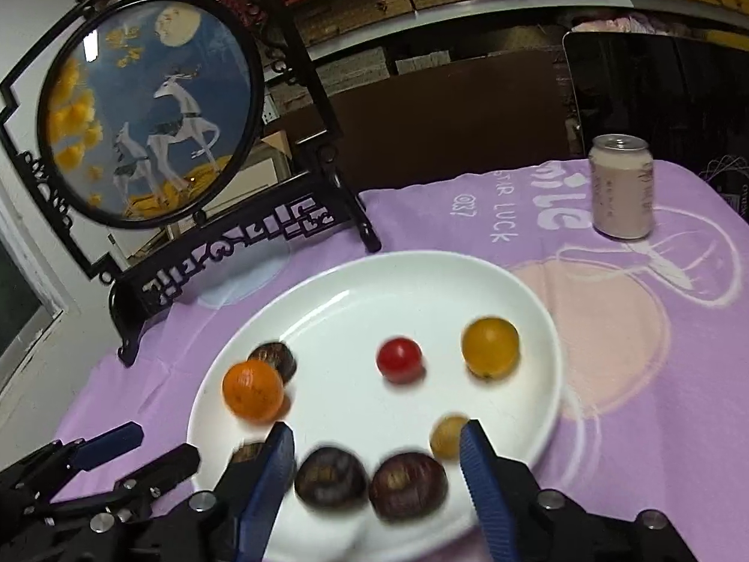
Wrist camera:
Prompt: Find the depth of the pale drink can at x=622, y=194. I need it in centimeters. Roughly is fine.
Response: 25 centimeters, roughly.

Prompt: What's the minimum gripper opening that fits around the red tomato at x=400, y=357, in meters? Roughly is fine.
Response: About 0.03 meters across.

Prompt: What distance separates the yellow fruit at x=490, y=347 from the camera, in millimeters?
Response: 207 millimeters, roughly.

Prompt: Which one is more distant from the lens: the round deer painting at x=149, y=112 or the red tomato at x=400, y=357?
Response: Probably the round deer painting.

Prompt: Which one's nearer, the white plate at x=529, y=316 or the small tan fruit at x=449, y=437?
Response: I'd say the small tan fruit.

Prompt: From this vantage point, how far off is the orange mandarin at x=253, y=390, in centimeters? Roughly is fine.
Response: Around 24 centimeters.

